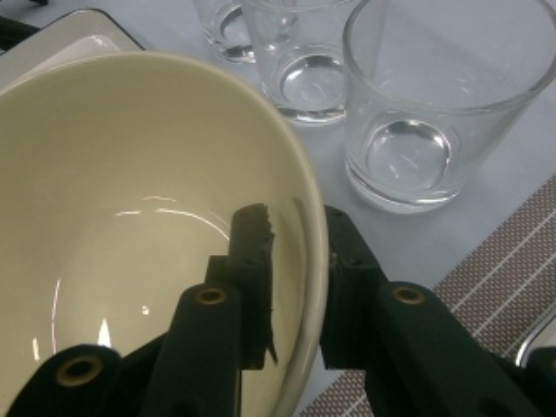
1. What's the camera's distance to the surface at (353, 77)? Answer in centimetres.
~13.9 centimeters.
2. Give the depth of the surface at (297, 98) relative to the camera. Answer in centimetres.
~21.6 centimeters.
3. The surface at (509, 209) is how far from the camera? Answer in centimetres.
~19.7 centimeters.
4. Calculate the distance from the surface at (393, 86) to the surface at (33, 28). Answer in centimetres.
~26.7 centimeters.
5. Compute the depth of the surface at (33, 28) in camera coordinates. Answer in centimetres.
~27.4 centimeters.
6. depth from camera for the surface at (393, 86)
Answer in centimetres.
~22.3 centimeters.
